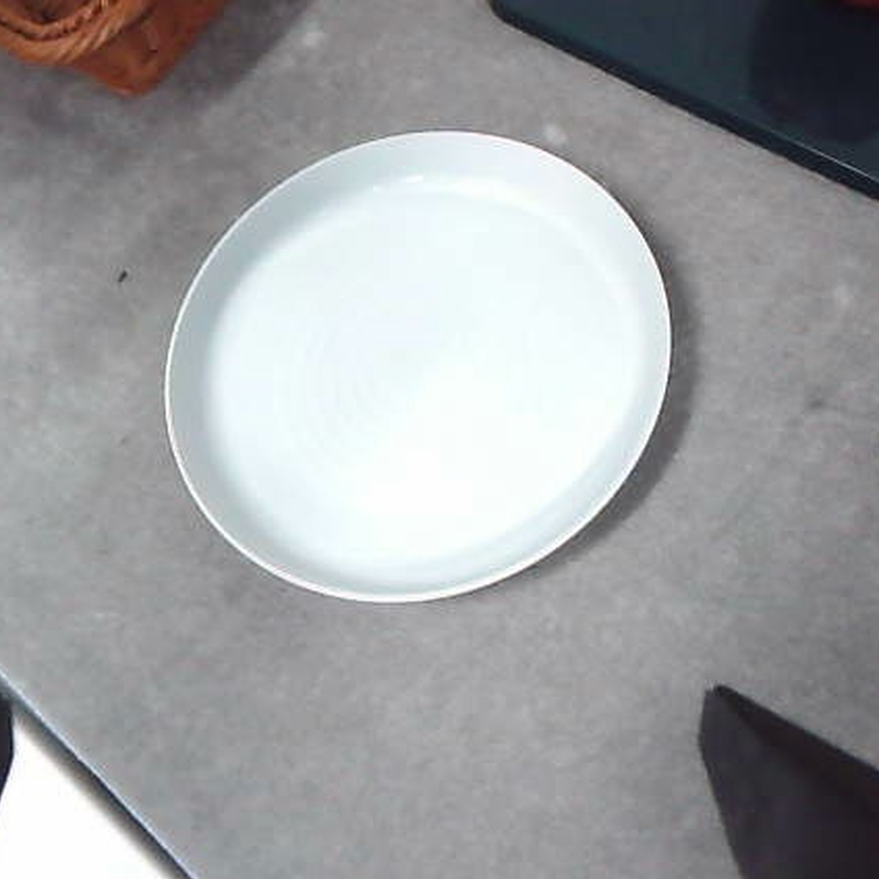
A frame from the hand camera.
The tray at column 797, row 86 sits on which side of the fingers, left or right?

right

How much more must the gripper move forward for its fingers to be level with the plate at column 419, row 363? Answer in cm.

24.2 cm

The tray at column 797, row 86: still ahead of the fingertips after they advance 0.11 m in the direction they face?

yes

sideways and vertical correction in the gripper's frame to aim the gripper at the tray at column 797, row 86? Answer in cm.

right by 16.2 cm, then up by 8.8 cm

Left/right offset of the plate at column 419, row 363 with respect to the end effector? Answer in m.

right by 0.023 m

